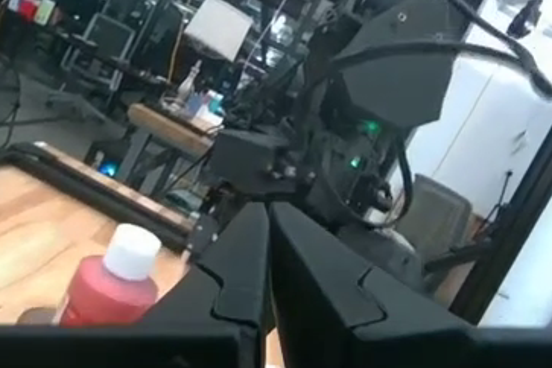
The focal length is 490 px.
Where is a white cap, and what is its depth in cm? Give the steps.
Location: (134, 244)
Opposite edges: (122, 277), (141, 229)
Size in the image = sqrt((141 - 122)**2 + (277 - 229)**2) = 52 px
Actual size ~ 2.8 cm
Distance from the camera = focal length * actual size / size in the image = 490 * 2.8 / 52 = 26.4 cm
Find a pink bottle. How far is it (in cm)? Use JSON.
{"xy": [111, 294], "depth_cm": 25.8}
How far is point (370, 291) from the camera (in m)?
0.07
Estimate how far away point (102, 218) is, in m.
0.74
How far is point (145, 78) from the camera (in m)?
3.59
